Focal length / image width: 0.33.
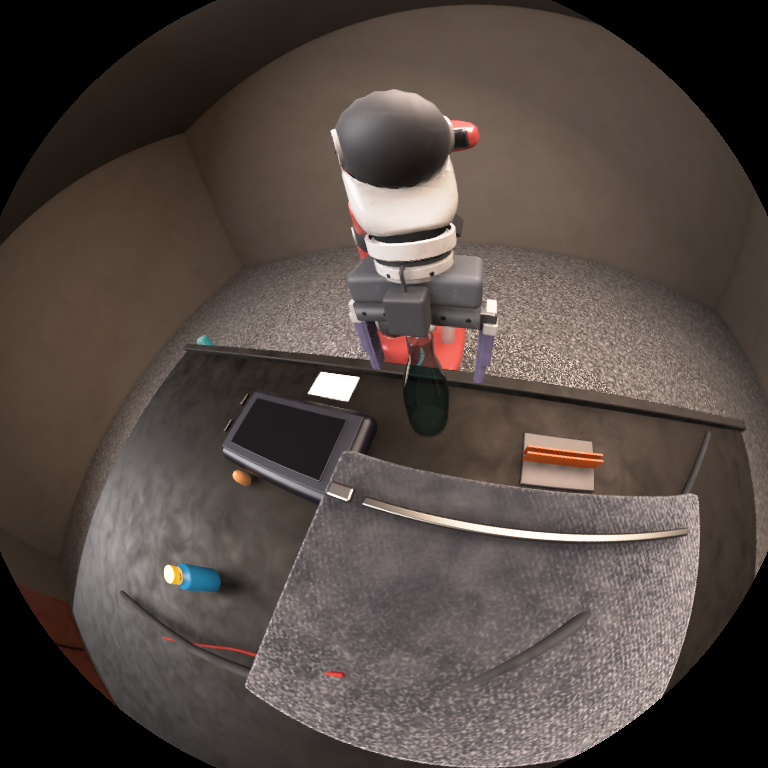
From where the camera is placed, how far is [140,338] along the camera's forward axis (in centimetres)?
233.4

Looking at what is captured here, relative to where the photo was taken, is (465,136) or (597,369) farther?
(597,369)

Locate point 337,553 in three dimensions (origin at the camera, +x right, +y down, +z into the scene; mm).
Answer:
(-42, 153, 190)

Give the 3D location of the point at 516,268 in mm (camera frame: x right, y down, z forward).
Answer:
(1275, -1112, 2025)

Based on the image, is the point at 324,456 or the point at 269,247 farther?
the point at 269,247

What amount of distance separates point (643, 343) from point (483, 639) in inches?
88.91

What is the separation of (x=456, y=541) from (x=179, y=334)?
4070 mm

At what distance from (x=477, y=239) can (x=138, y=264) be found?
4.491 meters

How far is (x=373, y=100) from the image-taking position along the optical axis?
76 millimetres

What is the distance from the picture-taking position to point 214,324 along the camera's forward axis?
100.73 inches

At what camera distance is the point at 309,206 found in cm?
267.3

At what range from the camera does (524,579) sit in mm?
142

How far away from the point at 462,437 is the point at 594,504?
207 millimetres

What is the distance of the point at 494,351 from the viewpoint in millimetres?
1429

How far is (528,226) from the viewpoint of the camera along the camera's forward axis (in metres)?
2.066

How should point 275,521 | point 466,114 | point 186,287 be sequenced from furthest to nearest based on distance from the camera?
point 186,287 → point 466,114 → point 275,521

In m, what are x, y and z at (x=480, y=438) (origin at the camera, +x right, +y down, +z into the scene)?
(0.138, 0.078, 0.337)

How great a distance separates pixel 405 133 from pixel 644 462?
0.496m

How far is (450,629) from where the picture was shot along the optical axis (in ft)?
0.424

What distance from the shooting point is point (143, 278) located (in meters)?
2.159

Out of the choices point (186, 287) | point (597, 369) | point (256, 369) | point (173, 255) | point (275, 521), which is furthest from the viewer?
point (186, 287)

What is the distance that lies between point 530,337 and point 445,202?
161.0cm

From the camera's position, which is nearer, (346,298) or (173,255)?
(346,298)
